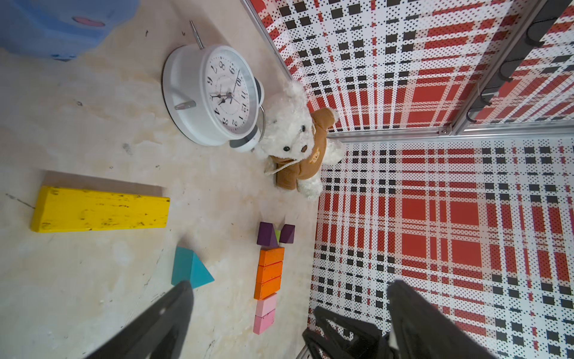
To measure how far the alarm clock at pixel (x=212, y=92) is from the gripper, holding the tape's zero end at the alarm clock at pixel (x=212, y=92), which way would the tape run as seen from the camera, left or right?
right

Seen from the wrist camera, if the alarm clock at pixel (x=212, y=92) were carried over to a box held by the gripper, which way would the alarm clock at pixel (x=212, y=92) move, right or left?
right

